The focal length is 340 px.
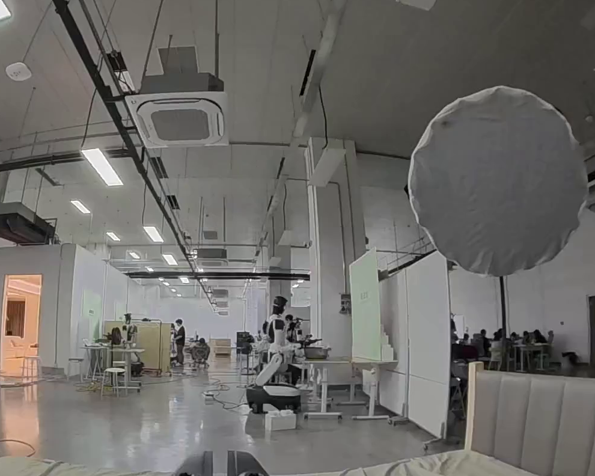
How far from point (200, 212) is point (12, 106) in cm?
501.1

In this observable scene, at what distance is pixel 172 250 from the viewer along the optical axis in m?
7.682

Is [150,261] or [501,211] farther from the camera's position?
[150,261]

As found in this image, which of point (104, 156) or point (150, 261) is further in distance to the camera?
point (150, 261)

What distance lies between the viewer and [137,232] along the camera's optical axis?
7511 millimetres

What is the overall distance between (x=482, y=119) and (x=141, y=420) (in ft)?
13.789

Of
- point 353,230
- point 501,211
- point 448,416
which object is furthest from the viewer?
point 353,230

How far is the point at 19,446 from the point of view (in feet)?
5.848

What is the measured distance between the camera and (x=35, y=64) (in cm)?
398.4

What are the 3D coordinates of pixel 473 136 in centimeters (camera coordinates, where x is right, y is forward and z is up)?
(72.1, 127.3, 42.9)

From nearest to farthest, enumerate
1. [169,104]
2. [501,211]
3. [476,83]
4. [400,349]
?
1. [501,211]
2. [169,104]
3. [400,349]
4. [476,83]

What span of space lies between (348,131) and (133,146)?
13.838ft

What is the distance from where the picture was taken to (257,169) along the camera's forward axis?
794.1cm

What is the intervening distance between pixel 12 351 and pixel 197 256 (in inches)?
188.51

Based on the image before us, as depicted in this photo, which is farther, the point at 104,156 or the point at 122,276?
the point at 122,276

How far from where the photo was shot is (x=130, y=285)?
7068mm

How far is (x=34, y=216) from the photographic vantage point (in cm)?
564.7

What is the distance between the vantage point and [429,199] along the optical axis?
1451 millimetres

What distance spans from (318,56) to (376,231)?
4386 mm

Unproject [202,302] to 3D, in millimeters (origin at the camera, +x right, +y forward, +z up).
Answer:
(-2104, 7296, -1421)

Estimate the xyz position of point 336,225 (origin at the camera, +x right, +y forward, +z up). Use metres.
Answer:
(0.781, 6.820, 0.254)

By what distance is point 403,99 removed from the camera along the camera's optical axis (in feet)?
19.335

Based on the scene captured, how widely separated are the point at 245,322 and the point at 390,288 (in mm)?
3968
